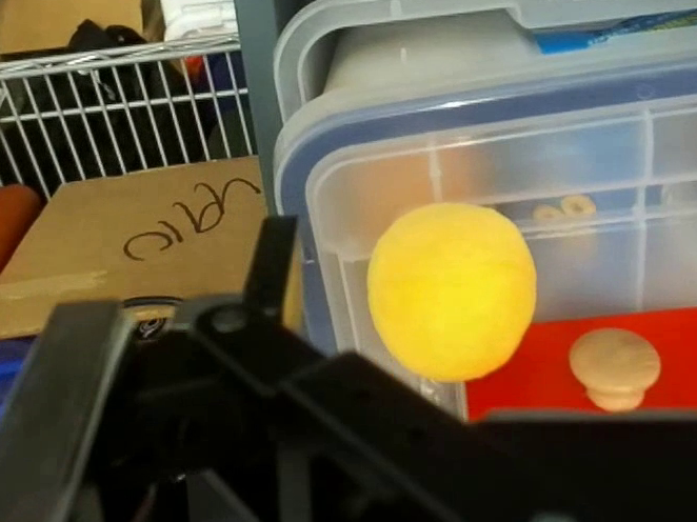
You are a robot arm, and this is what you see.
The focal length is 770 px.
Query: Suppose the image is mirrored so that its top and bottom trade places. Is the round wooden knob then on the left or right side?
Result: Right.
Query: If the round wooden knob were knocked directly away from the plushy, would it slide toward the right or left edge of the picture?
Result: Right.
